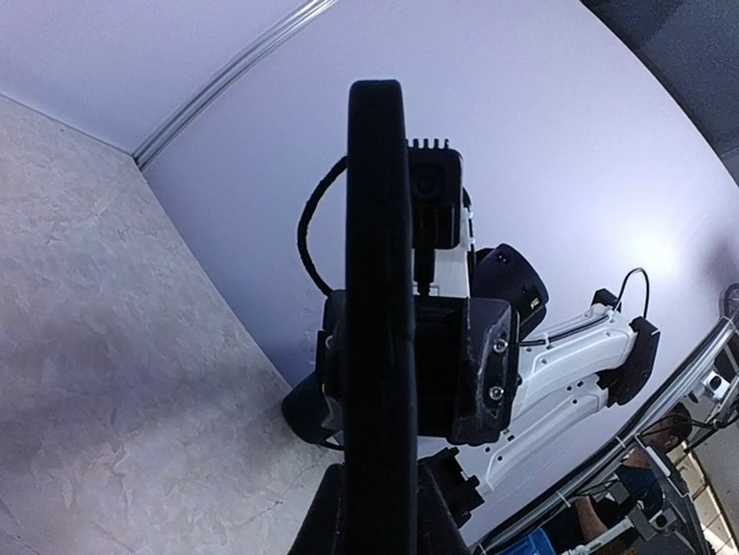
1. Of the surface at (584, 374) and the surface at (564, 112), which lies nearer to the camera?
The surface at (584, 374)
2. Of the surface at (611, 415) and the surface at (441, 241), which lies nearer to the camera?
The surface at (441, 241)
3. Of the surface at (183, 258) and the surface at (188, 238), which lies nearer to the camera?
The surface at (183, 258)
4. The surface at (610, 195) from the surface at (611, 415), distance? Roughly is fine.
40 cm
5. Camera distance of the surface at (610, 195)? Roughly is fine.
65 cm
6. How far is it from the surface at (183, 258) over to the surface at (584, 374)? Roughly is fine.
57 cm
